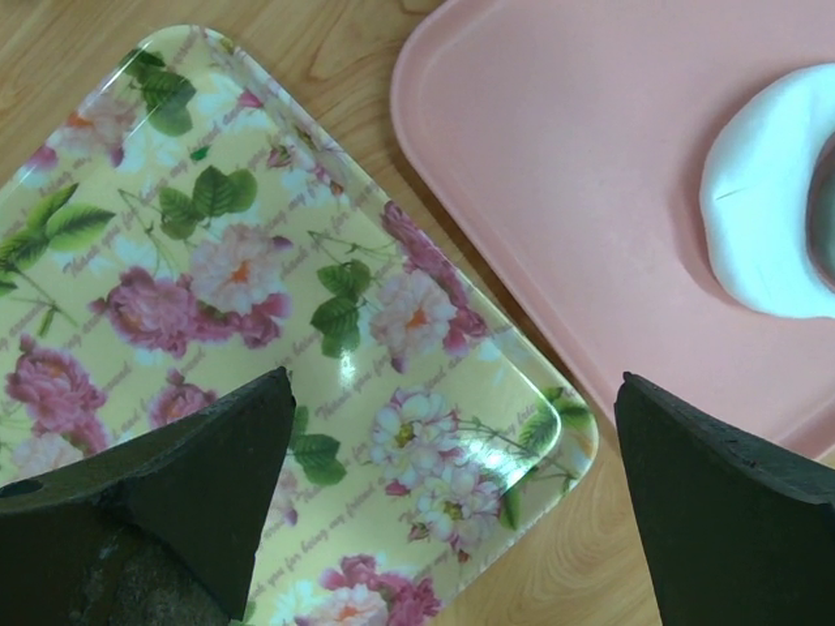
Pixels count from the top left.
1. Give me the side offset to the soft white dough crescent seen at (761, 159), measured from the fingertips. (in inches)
Right by 4.2 in.
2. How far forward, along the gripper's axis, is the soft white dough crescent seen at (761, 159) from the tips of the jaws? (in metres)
0.084 m.
